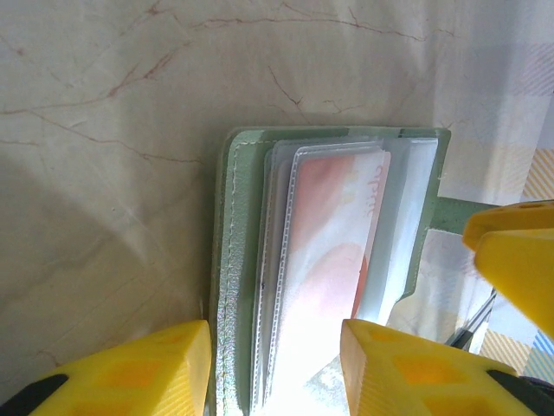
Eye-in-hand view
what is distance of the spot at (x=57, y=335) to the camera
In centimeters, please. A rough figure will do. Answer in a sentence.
Looking through the camera, the spot at (x=57, y=335) is about 7 centimeters away.
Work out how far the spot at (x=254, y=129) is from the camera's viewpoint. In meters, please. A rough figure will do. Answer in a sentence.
The spot at (x=254, y=129) is at a depth of 0.09 meters.
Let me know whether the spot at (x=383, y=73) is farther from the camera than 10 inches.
no
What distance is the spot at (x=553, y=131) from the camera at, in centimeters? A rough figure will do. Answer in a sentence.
Looking through the camera, the spot at (x=553, y=131) is about 59 centimeters away.
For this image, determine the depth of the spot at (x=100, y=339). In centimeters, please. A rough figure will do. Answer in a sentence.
In camera coordinates, the spot at (x=100, y=339) has a depth of 8 centimeters.
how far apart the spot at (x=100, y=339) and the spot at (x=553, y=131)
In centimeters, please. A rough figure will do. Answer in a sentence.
The distance separating the spot at (x=100, y=339) and the spot at (x=553, y=131) is roughly 75 centimeters.
